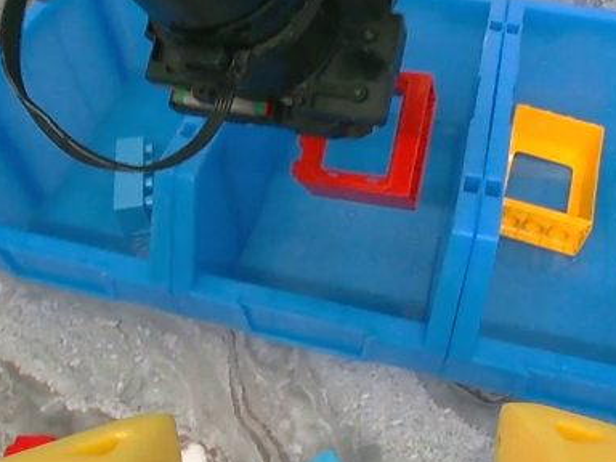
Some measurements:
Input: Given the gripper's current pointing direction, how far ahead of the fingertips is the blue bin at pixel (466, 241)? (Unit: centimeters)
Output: 19.1 cm
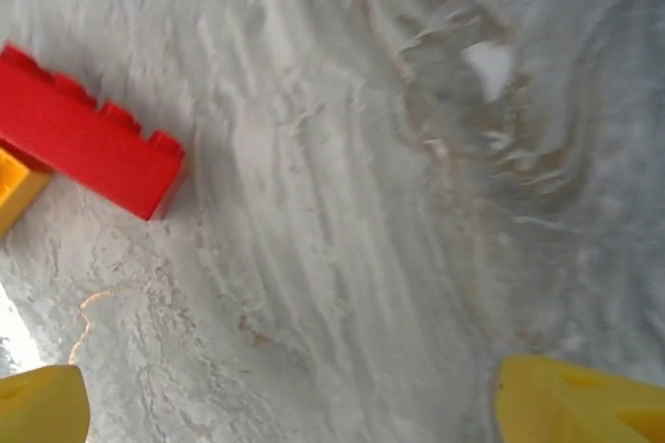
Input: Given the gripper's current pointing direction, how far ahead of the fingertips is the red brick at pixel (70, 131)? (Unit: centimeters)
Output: 6.4 cm
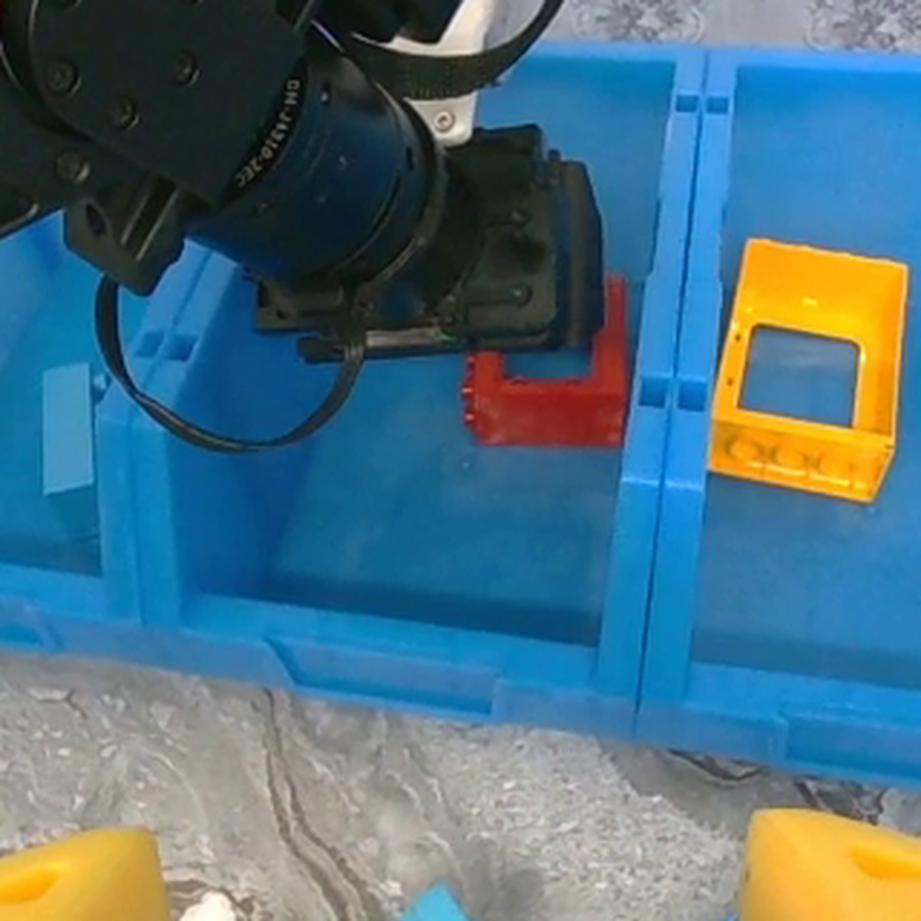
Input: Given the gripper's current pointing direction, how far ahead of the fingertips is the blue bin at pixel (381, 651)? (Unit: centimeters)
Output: 20.9 cm
